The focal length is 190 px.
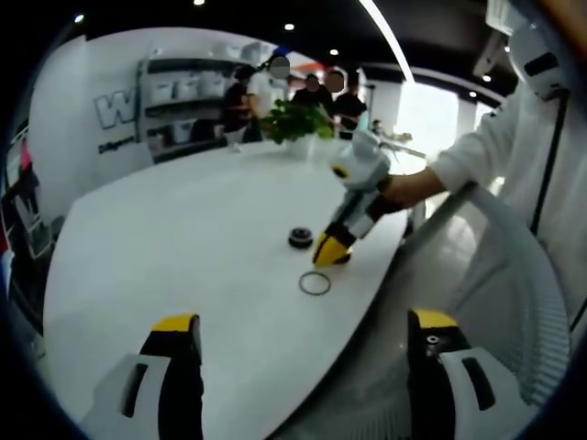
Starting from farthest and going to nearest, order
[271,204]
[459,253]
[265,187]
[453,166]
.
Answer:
[265,187]
[271,204]
[453,166]
[459,253]

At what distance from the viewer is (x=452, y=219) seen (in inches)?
9.85

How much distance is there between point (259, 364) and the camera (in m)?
0.16

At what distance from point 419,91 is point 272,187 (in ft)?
18.13

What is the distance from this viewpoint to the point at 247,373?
149 millimetres

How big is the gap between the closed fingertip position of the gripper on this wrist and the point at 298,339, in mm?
103

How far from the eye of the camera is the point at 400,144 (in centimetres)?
349.4

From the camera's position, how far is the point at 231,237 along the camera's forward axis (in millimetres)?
343

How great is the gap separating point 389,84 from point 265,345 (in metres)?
5.99

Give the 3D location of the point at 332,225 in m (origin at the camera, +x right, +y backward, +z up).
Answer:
(0.050, -0.297, -0.002)

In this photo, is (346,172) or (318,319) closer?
(318,319)

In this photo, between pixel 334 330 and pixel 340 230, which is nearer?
pixel 334 330

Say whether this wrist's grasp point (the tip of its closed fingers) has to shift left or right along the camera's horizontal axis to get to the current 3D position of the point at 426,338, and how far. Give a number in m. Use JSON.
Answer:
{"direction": "right", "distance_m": 0.056}

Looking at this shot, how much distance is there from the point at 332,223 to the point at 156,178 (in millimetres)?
767

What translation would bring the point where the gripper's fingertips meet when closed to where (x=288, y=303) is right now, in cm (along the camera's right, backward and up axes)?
(-1.8, -11.7, -4.2)

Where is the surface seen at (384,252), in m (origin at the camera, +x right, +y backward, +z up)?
(0.156, -0.333, -0.051)

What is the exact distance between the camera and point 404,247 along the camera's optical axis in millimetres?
356

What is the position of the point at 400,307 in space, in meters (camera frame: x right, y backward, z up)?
(0.135, -0.220, -0.111)

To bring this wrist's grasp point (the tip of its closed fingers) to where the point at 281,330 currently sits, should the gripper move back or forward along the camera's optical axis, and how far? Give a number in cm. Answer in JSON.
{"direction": "forward", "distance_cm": 8.4}

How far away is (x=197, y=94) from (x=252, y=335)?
7.857ft

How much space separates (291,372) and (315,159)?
0.93 meters

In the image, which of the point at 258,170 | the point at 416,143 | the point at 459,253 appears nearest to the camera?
the point at 459,253

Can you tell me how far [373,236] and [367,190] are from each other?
15.2cm

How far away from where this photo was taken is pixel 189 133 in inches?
74.35

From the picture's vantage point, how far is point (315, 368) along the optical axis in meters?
0.16

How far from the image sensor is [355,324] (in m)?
0.21

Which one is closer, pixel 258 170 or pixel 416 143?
pixel 258 170
